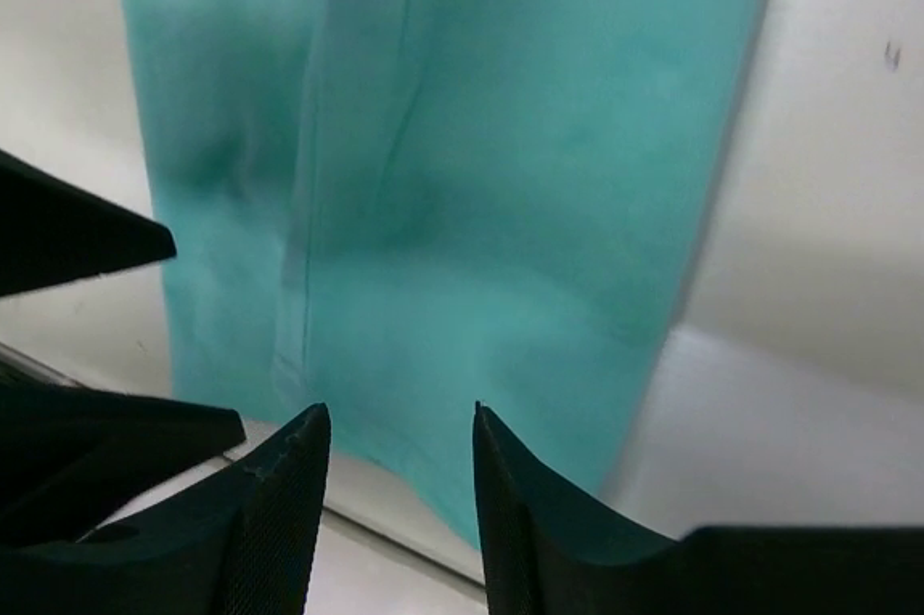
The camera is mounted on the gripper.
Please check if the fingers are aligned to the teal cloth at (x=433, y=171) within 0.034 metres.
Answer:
Yes.
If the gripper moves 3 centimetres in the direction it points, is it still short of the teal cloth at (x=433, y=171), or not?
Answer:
Yes.
